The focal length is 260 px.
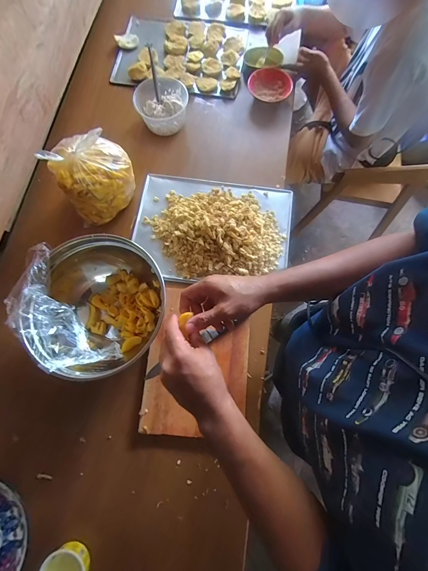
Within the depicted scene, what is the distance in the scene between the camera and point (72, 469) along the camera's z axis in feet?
2.03

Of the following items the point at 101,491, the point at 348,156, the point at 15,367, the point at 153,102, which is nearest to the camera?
the point at 101,491

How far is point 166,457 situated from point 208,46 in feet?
4.46

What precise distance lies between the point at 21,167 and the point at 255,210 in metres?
0.69

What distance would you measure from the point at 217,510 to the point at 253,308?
568mm

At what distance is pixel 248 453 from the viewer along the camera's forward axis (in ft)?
1.10

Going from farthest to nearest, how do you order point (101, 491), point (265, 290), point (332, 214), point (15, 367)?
point (332, 214) → point (15, 367) → point (101, 491) → point (265, 290)

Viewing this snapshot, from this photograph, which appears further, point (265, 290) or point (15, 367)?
point (15, 367)

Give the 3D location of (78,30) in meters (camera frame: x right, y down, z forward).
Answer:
(-0.507, -0.953, 0.965)

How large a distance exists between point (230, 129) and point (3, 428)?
1.08 meters

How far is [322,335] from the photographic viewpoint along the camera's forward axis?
1.359 feet

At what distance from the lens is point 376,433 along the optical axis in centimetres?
22.9

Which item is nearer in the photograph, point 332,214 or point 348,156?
point 348,156

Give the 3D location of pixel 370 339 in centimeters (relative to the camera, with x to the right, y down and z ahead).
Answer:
(18.0, 6.3, 29.6)

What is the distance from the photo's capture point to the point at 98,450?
62.5 cm

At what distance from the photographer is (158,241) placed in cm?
75.6

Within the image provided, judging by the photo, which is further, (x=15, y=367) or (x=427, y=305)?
(x=15, y=367)

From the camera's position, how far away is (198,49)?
963 mm

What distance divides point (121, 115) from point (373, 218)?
5.059ft

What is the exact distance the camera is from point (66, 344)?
1.943 feet

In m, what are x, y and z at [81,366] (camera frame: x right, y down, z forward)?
(-0.286, 0.176, 0.558)

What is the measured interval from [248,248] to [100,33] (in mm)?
1242

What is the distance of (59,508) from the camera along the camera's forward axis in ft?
1.97
